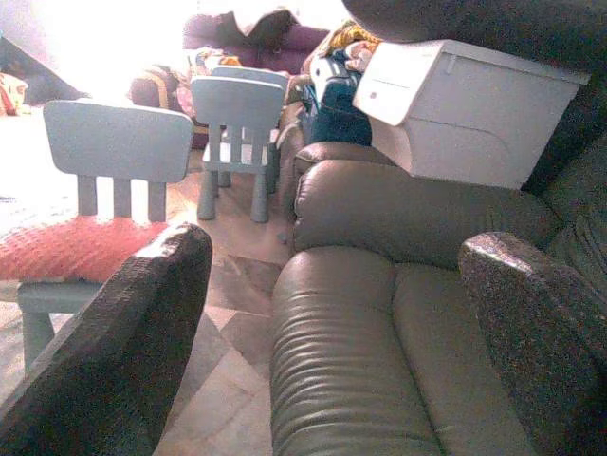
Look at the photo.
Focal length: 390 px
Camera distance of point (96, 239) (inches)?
34.8
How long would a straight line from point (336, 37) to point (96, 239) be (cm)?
115.1
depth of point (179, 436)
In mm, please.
888
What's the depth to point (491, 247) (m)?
0.090
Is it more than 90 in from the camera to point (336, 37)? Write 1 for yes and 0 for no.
0
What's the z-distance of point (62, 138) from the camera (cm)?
96.2
